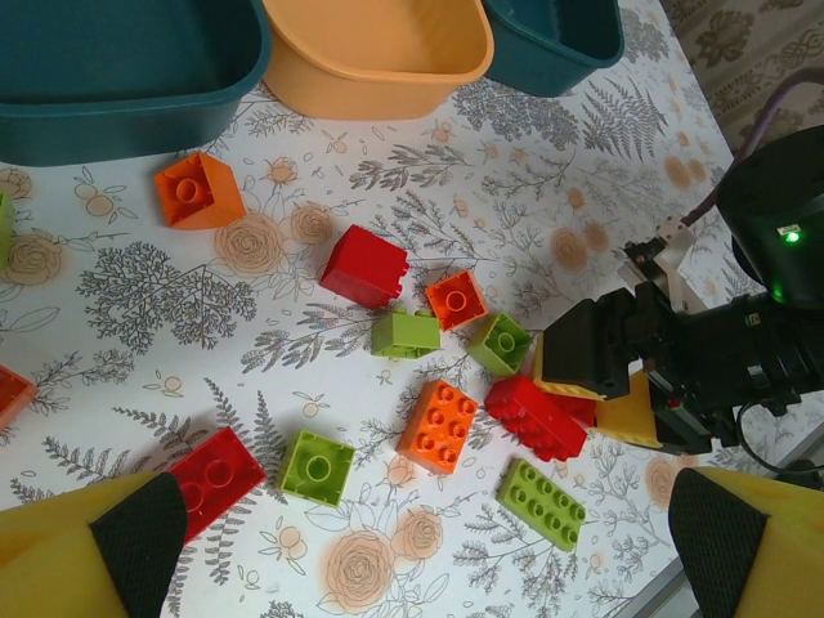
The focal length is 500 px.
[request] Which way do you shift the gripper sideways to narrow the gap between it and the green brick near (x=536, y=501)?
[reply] Right.
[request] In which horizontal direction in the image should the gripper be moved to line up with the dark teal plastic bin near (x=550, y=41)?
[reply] Right.
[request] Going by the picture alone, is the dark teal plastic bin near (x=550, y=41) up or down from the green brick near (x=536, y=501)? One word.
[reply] Up.
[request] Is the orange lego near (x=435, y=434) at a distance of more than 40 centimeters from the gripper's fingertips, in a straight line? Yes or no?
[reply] No.
